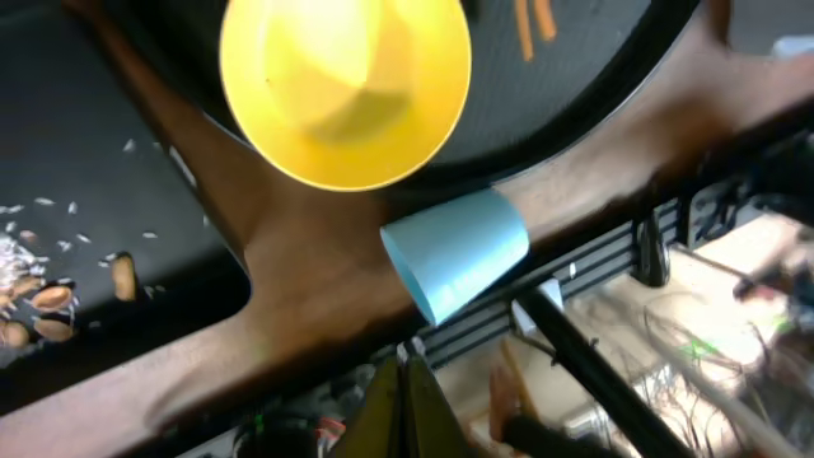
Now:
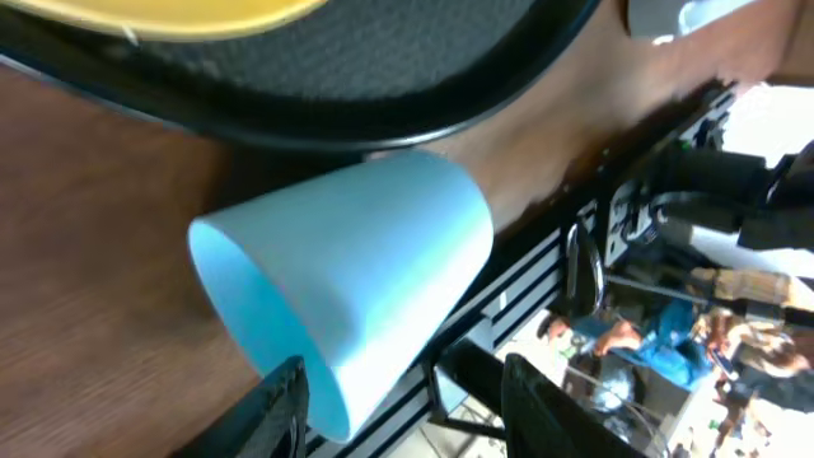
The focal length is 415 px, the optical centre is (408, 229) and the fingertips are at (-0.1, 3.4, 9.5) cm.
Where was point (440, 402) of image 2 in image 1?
[517, 324]
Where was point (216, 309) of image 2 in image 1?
[391, 259]
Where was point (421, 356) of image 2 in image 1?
[501, 297]
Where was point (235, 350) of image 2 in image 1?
[399, 278]
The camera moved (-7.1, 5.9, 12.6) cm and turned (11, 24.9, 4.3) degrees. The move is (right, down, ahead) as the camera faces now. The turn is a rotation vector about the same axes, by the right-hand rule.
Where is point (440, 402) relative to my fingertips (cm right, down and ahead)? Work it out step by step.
In image 1: (517, 324)
Lens distortion: small
Corrected for the turn = (517, 324) rotated by (-11, -24.9, -4.3) degrees = (344, 409)
Parallax in x = 344 - 440 = -96 px
Pixels from centre = 344 - 408 = -64 px
Depth = (focal length * move right - pixels from centre * move ahead) / parallax = (415 * (-7.1) - (-64) * 12.6) / (-96) = (-2946.5 - (-806.4)) / (-96) = -2140.1 / (-96) = 22.3 cm
Right of the camera = (x - centre x) * depth / focal length = (440 - 408) * 22.3 / 415 = 1.7 cm
Down from the camera = (y - centre y) * depth / focal length = (402 - 229) * 22.3 / 415 = 9.3 cm
From the fingertips = (right, down, depth) - fingertips = (1.7, 9.3, 22.3) - (-0.1, 3.4, 9.5) = (1.8, 5.9, 12.8) cm
Would the fingertips close on that exact spot? no
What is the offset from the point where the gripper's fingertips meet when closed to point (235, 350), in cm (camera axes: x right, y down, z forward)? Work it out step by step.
In image 1: (399, 278)
Lens distortion: small
Corrected for the turn = (399, 278) rotated by (-11, -24.9, -4.3) degrees = (207, 382)
Parallax in y = 382 - 350 = 32 px
Pixels from centre = 382 - 229 = 153 px
Depth = (focal length * move down - pixels from centre * move ahead) / parallax = (415 * 5.9 - 153 * 12.6) / 32 = (2448.5 - 1927.8) / 32 = 520.7 / 32 = 16.3 cm
Right of the camera = (x - centre x) * depth / focal length = (235 - 408) * 16.3 / 415 = -6.8 cm
Down from the camera = (y - centre y) * depth / focal length = (350 - 229) * 16.3 / 415 = 4.8 cm
From the fingertips = (right, down, depth) - fingertips = (-6.8, 4.8, 16.3) - (-0.1, 3.4, 9.5) = (-6.7, 1.4, 6.8) cm
Would the fingertips close on that exact spot? no
